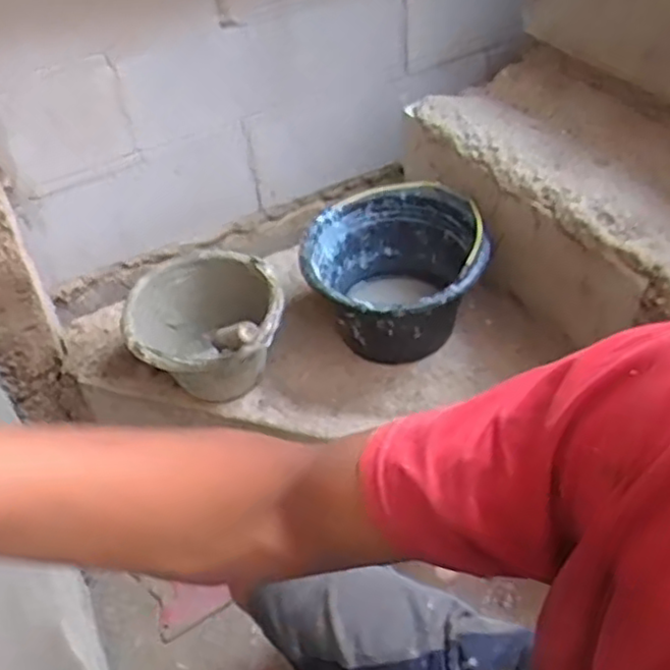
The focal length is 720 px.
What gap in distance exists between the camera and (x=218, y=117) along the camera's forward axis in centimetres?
140.3

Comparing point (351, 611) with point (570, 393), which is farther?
point (351, 611)

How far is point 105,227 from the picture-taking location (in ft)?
4.618

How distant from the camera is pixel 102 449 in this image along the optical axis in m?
0.365

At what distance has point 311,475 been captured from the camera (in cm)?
40.4

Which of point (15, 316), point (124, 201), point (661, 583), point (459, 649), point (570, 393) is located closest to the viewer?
point (661, 583)

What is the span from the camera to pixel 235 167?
1480 mm

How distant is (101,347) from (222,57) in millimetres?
588

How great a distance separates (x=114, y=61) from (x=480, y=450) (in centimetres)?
112.9

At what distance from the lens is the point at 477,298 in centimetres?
127.9

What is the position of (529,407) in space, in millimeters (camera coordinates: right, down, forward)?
(90, 33, 332)

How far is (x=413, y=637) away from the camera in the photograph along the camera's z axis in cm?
65.9

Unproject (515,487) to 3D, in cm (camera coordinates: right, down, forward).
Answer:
(8.2, 6.9, 32.7)

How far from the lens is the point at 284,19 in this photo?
1407mm

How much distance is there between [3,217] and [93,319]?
0.318 meters

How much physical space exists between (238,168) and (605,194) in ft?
2.467

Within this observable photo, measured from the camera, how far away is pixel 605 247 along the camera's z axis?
990 millimetres

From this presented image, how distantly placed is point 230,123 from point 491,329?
659 mm

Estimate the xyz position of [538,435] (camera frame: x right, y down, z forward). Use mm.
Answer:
(91, 45, 323)

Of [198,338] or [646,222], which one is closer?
[646,222]

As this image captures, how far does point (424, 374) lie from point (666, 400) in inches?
36.48

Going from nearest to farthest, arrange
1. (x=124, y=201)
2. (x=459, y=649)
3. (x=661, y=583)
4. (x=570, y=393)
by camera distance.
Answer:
(x=661, y=583), (x=570, y=393), (x=459, y=649), (x=124, y=201)

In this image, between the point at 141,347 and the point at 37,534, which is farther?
the point at 141,347
